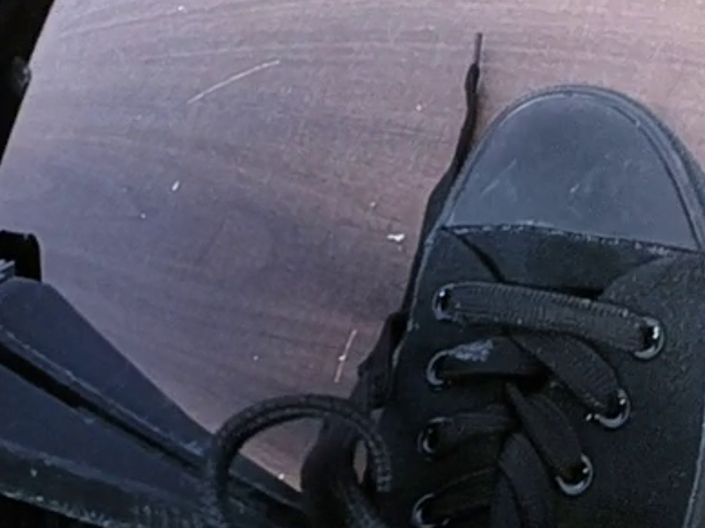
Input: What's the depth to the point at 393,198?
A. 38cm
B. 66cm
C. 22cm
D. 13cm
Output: C.
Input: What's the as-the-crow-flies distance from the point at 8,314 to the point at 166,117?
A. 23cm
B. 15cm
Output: A.
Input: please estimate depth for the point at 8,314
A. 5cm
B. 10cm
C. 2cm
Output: B.
